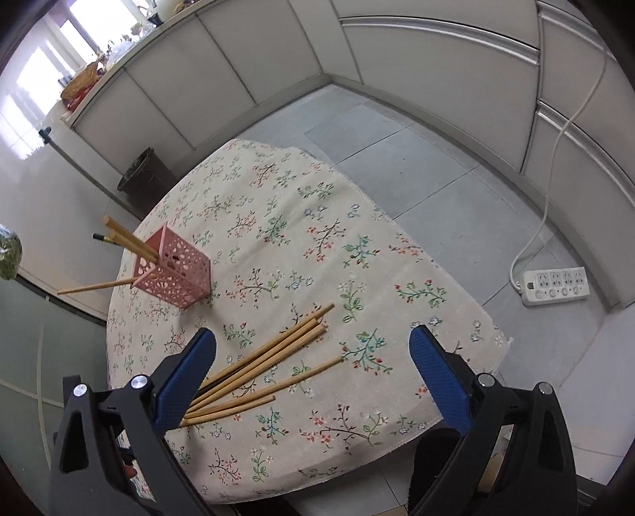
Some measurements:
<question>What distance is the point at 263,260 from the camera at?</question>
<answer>327 millimeters</answer>
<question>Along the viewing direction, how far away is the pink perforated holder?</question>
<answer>275 millimeters</answer>
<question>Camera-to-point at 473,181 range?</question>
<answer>547 millimeters</answer>
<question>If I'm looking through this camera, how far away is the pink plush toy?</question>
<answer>I can't spot any pink plush toy.</answer>
